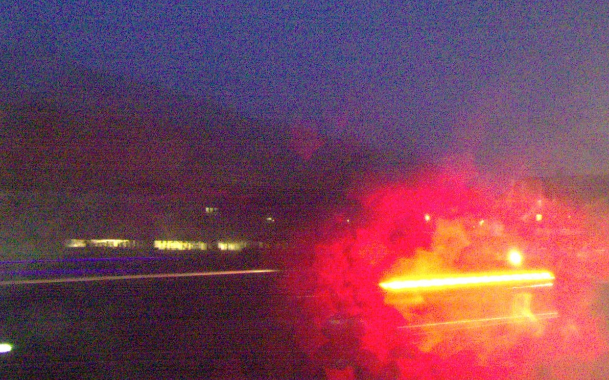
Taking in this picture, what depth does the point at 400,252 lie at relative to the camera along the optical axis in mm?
3135

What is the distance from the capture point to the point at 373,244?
327 cm

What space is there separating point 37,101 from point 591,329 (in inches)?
883

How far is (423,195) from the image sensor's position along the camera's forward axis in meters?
3.59

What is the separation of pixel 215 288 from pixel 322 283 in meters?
0.55

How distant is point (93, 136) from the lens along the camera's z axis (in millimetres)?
22681

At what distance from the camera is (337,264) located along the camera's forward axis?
106 inches

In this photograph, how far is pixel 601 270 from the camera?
10.9 metres

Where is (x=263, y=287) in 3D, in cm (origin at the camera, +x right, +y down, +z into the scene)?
(-21, 49, 257)

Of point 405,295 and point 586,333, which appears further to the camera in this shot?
point 586,333

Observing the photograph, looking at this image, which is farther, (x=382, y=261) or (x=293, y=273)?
(x=382, y=261)

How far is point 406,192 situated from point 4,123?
22.0 m

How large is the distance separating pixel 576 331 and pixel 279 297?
10.8ft

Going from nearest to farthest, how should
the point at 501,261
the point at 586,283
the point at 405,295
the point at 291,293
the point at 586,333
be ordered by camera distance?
the point at 291,293 → the point at 405,295 → the point at 501,261 → the point at 586,333 → the point at 586,283

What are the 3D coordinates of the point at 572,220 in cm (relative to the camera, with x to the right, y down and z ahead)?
(2349, 261, 4485)

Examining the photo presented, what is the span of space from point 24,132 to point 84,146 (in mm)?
2591

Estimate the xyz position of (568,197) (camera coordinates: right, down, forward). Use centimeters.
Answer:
(2315, 71, 4487)

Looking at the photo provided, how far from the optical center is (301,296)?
2544 mm

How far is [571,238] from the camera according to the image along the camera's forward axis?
45206mm

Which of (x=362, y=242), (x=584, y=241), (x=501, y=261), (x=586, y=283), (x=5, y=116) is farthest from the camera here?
(x=584, y=241)

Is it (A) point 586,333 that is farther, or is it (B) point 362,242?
(A) point 586,333

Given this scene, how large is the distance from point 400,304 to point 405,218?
1.97ft

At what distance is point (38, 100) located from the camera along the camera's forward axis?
861 inches
